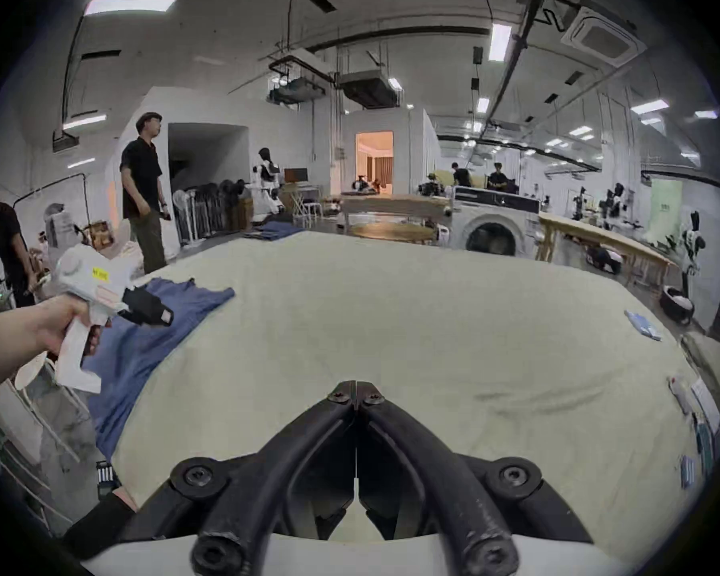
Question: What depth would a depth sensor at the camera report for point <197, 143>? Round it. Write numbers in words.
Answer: three hundred sixty-three centimetres

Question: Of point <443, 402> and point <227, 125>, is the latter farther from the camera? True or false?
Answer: true

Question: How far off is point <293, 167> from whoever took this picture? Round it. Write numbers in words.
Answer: five hundred fifteen centimetres

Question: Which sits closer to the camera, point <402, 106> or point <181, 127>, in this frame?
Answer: point <181, 127>

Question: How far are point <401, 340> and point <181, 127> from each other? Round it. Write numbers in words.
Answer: four hundred ninety-nine centimetres

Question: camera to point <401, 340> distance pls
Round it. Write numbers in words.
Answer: thirty-eight centimetres

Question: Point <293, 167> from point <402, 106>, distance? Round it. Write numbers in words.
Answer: three hundred thirty-nine centimetres

